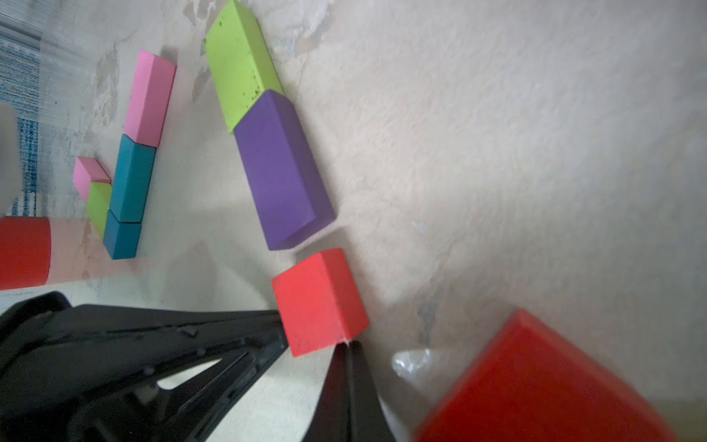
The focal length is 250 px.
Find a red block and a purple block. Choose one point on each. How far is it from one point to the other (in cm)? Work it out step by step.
Red block: pixel (322, 312), depth: about 9.1 cm
Purple block: pixel (293, 204), depth: about 9.9 cm
Gap in the image plane: about 3.9 cm
Depth gap = 9.9 - 9.1 = 0.8 cm
Straight-line distance = sqrt(gap in the image plane^2 + depth gap^2) = sqrt(3.9^2 + 0.8^2) = 4.0 cm
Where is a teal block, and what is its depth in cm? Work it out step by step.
Pixel: (136, 155)
Edges: (123, 222), (138, 144)
Size in pixels = sqrt((138 - 123)^2 + (222 - 144)^2) = 79 px
Real size: about 6.0 cm
Depth = focal length * real size / size in pixels = 250 * 6.0 / 79 = 19.0 cm
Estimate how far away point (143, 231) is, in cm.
20.7
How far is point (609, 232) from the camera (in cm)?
6.3
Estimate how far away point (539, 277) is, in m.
0.070
